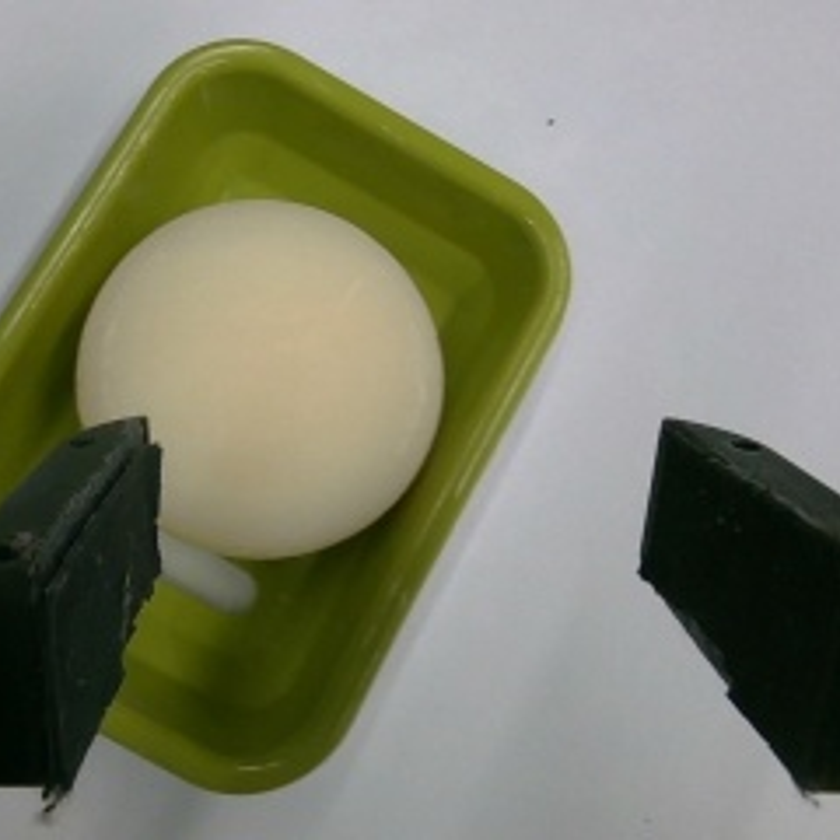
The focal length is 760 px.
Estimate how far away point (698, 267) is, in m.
0.193
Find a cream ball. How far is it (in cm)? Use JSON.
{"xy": [260, 341], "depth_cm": 13.0}
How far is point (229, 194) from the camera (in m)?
0.172
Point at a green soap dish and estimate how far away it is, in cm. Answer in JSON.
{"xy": [236, 708], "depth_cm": 15.5}
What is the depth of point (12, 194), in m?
0.176
